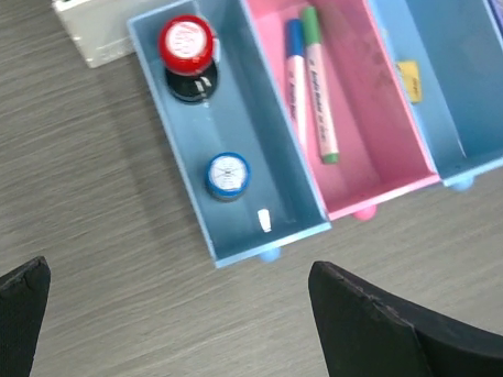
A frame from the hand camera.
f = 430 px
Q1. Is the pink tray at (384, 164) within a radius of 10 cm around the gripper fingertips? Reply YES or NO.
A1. NO

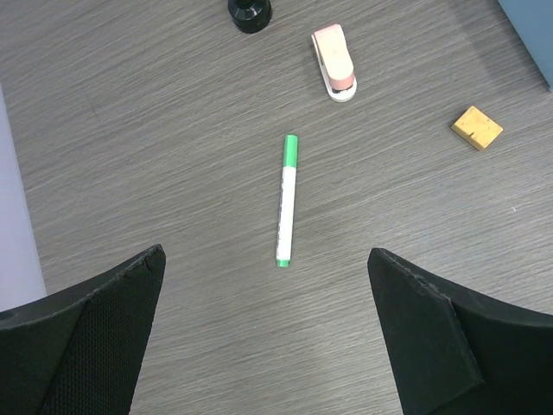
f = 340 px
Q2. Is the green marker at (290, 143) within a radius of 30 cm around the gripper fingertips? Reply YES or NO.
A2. YES

